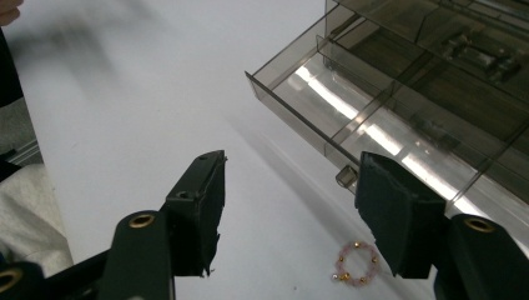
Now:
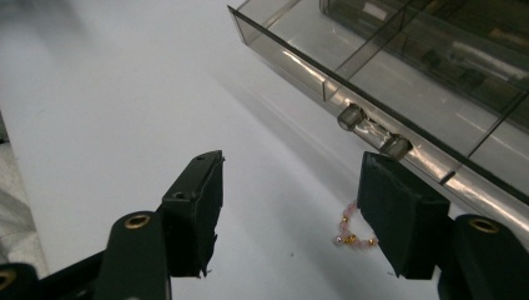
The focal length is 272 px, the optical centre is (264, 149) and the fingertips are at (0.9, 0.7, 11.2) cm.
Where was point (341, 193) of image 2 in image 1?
[338, 235]
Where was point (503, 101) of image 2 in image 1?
[477, 161]
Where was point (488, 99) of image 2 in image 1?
[465, 157]
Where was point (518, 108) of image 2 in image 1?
[491, 167]
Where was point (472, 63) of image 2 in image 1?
[449, 130]
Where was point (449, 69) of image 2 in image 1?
[432, 131]
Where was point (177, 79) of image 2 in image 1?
[196, 121]
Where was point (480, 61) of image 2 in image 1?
[456, 130]
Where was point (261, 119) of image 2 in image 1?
[270, 163]
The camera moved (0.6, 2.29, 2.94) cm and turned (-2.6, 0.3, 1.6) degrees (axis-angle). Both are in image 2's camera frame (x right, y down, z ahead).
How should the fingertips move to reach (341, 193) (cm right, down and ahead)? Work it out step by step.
Match in image 1: (338, 235)
Lens distortion: small
Corrected for the turn = (338, 235) rotated by (2.6, -0.3, -1.6) degrees = (338, 219)
Parallax in y = 219 − 193 = 26 px
Pixels from centre = 219 − 149 = 70 px
Depth = (focal length × move down − pixels from centre × move ahead) ÷ parallax = (272 × 2.29 − 70 × 2.94) ÷ 26 = (622.88 − 205.8) ÷ 26 = 417.08 ÷ 26 = 16.0 cm
Right of the camera = (x − centre x) × depth ÷ focal length = (341 − 264) × 16.0 ÷ 272 = 4.5 cm
Down from the camera = (y − centre y) × depth ÷ focal length = (193 − 149) × 16.0 ÷ 272 = 2.6 cm
From the fingertips = (right, down, depth) − fingertips = (4.5, 2.6, 16.0) − (0.9, 0.7, 11.2) = (3.6, 1.9, 4.8) cm
Would closing now pinch that exact spot? no
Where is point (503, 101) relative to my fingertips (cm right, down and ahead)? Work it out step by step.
Match in image 1: (477, 161)
Lens distortion: small
Corrected for the turn = (477, 161) rotated by (2.6, -0.3, -1.6) degrees = (475, 143)
Parallax in y = 143 − 101 = 42 px
Pixels from centre = 143 − 149 = -6 px
Depth = (focal length × move down − pixels from centre × move ahead) ÷ parallax = (272 × 2.29 − (-6) × 2.94) ÷ 42 = (622.88 − (-17.64)) ÷ 42 = 640.52 ÷ 42 = 15.3 cm
Right of the camera ≈ 13.6 cm
Down from the camera ≈ -2.7 cm
From the fingertips = (right, down, depth) − fingertips = (13.6, -2.7, 15.3) − (0.9, 0.7, 11.2) = (12.7, -3.4, 4.1) cm
Would closing now pinch that exact spot? no
